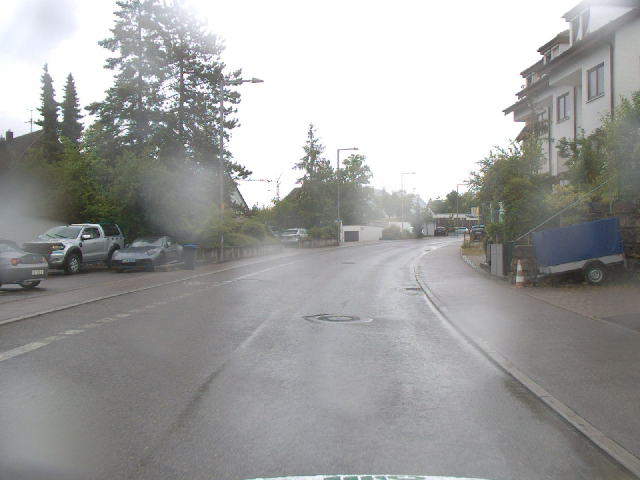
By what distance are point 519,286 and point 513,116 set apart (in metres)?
28.9

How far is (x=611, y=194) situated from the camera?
20.8 m

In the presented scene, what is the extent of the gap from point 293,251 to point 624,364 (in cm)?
3697

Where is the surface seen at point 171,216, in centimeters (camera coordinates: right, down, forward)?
(-669, -103, 2943)

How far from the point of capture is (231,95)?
36.4 meters

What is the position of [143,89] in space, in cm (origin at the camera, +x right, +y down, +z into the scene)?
(-904, -733, 3329)

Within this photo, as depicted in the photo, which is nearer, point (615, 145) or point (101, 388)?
point (101, 388)

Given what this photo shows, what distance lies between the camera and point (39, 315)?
1222 cm

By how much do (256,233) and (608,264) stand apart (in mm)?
23717

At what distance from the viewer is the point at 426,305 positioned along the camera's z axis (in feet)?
49.3

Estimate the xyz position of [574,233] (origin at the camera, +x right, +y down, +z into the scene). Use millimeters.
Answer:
(6964, -184, 17451)

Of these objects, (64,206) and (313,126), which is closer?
(64,206)

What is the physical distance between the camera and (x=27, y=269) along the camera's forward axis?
16.4 meters

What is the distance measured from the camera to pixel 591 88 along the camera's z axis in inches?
1112

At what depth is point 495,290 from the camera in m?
17.4

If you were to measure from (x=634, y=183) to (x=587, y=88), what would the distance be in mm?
10913

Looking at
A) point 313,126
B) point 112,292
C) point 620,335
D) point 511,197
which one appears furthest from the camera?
point 313,126

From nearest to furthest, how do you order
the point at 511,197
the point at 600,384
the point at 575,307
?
the point at 600,384 → the point at 575,307 → the point at 511,197

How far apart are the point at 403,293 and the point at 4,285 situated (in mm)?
10276

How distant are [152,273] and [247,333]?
1452 centimetres

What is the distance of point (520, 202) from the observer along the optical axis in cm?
2127

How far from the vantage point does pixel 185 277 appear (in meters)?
22.1

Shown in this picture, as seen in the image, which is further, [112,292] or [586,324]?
[112,292]
